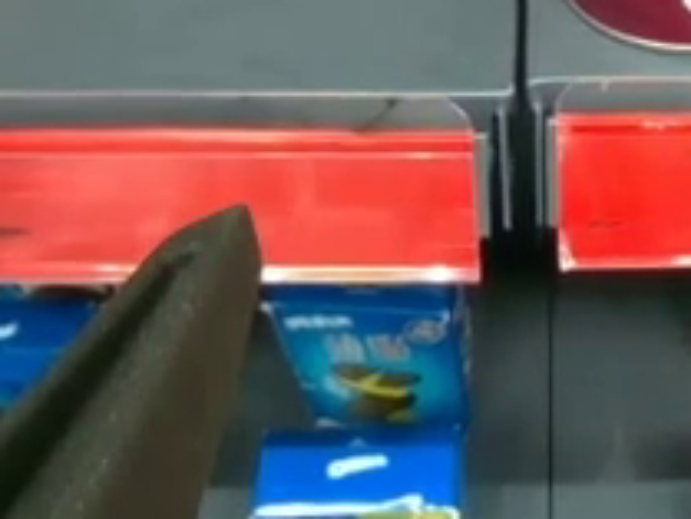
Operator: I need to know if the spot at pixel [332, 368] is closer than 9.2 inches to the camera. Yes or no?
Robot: No.
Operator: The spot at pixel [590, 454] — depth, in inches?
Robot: About 21.0 inches.
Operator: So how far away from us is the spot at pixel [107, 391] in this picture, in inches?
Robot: About 3.9 inches.
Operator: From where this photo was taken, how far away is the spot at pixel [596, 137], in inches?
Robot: About 9.6 inches.
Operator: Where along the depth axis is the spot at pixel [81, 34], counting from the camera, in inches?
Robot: About 11.1 inches.
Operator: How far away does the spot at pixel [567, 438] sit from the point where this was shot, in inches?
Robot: About 21.3 inches.
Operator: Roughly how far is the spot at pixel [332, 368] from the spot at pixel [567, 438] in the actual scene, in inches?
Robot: About 5.0 inches.
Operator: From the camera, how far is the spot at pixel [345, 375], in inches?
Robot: About 20.1 inches.
